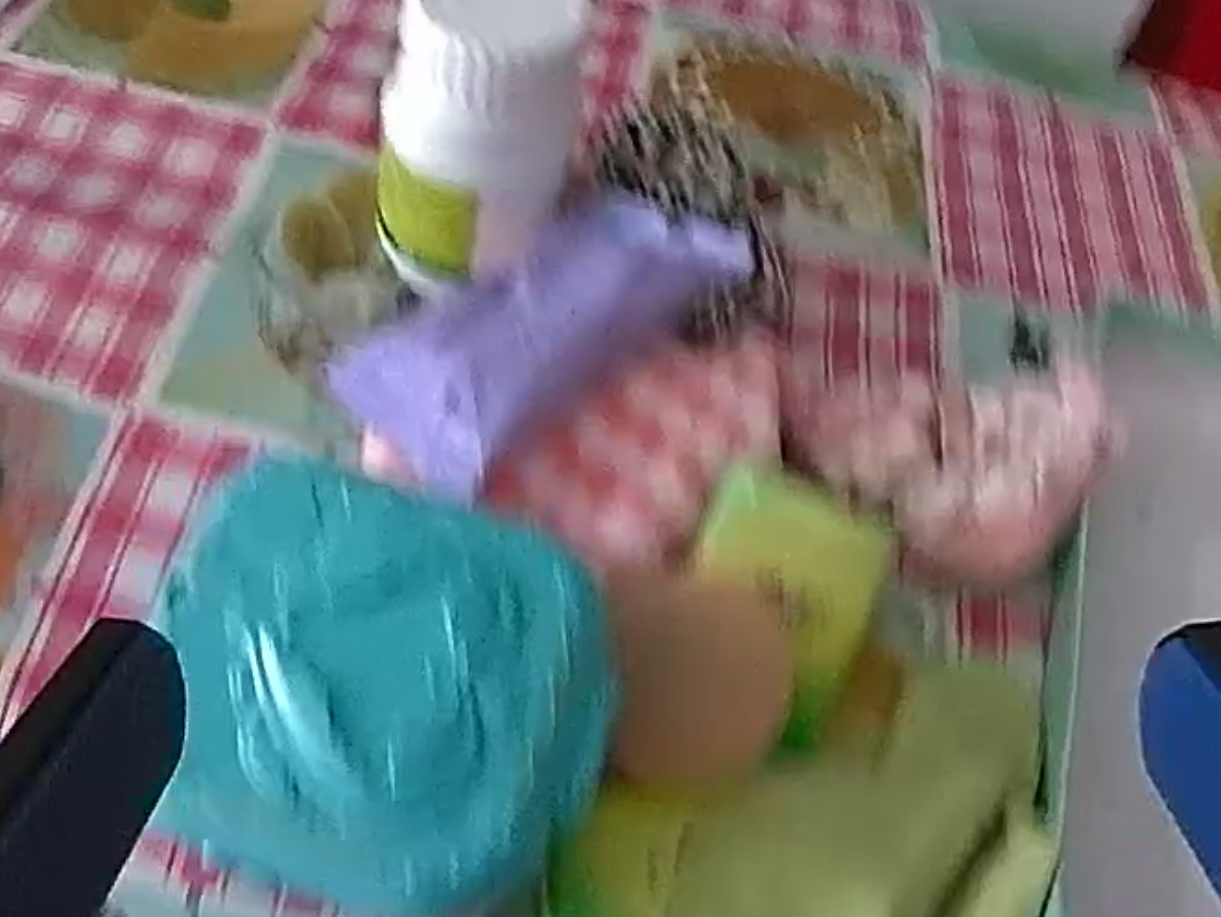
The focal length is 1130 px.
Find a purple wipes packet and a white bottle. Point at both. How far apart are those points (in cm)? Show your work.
Purple wipes packet: at (511, 349), depth: about 27.8 cm
White bottle: at (480, 93), depth: about 29.2 cm
Offset across the image: about 6.8 cm
Depth offset = 29.2 - 27.8 = 1.4 cm
Distance = sqrt(offset across the image^2 + depth offset^2) = sqrt(6.8^2 + 1.4^2) = 6.9 cm
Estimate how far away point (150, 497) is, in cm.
28.9
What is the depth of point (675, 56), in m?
0.456
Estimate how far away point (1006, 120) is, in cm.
47.3
